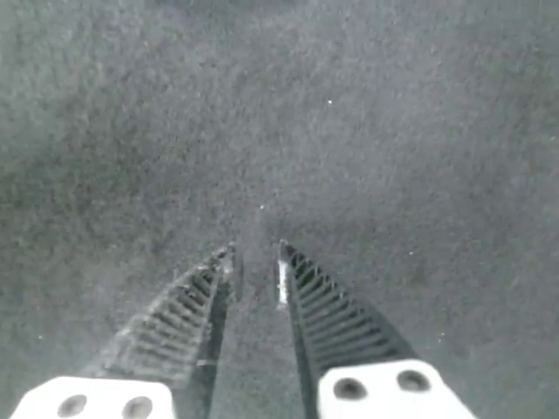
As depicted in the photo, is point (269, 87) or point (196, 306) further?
point (269, 87)

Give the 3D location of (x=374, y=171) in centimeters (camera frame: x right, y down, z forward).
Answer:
(3.4, -1.1, 13.7)

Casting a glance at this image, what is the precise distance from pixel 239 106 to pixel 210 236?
46 millimetres

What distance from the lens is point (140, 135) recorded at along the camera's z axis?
130 mm

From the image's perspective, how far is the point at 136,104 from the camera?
128 millimetres

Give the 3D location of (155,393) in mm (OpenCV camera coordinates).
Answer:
(-22, 35, 73)

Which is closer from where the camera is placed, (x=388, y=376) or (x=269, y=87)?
(x=388, y=376)

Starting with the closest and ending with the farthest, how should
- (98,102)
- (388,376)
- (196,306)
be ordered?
(388,376)
(196,306)
(98,102)

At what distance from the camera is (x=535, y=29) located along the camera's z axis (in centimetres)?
13.1

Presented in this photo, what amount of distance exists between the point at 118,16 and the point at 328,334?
11.1cm

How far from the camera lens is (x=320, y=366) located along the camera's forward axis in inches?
3.23

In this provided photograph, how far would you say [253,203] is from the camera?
0.137 metres

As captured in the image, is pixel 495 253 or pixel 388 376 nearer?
pixel 388 376

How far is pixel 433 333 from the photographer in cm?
15.1

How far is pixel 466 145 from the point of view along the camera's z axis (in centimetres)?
13.7

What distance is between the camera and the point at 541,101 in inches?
5.37

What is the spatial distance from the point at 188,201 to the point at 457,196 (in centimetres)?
9.4

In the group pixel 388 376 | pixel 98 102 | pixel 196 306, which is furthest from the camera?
pixel 98 102

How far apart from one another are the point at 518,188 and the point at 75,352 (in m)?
0.170

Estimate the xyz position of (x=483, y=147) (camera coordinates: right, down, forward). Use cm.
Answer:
(7.2, -1.9, 13.8)

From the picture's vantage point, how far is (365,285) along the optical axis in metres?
0.145

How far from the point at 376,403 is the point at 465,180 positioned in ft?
0.311
